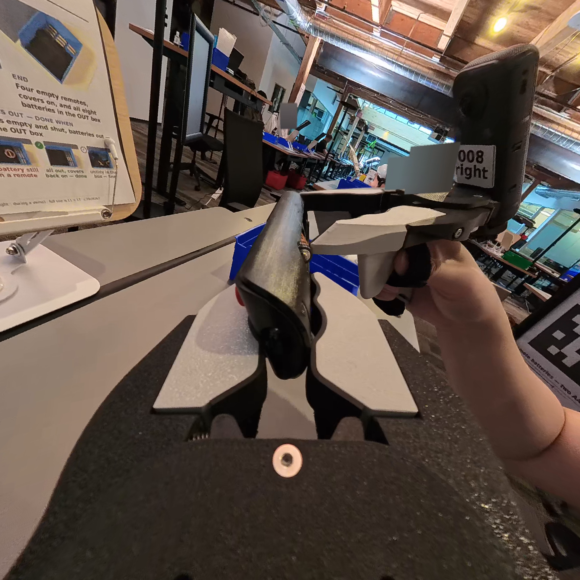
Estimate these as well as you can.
1. camera to the spot at pixel (69, 274) distance pls
Measure in mm. Tell me briefly.
Maybe 375 millimeters.
2. From where this photo was taken, how far away is the sheet @ (56, 103)? Measure in mm. Tell me briefly.
I'd estimate 250 millimeters.
3. Determine whether the spot at pixel (141, 314) is located at a distance greater than 700 millimeters from the camera.
nope
4. The blue bin @ (332, 266) is further than the remote @ (276, 282) by how much? Measure in mm. Tell me briefly.
It's 581 millimeters farther away.
5. How far apart are the sheet @ (56, 103) and the remote @ (276, 282) in real space, point to point? Measure in mm. Tell me briefly.
Estimated: 348 millimeters.
6. Find the depth of the spot at pixel (133, 55). Measure in mm. Tell me briefly.
I'd estimate 3874 millimeters.
